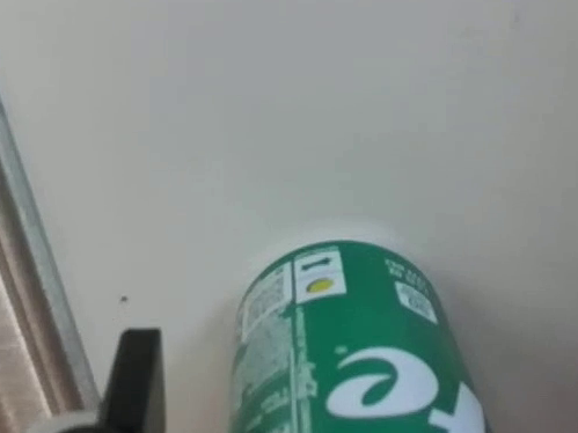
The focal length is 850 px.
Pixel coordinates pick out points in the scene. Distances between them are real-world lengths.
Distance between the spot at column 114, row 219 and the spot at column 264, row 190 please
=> Roughly 1.6 inches.
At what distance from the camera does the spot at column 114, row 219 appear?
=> Roughly 8.8 inches.
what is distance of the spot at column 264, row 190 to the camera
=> Roughly 8.7 inches.
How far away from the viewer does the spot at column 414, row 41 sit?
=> Roughly 8.2 inches.
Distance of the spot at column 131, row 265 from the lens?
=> Roughly 9.0 inches.
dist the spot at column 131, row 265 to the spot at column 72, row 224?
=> Roughly 0.8 inches.
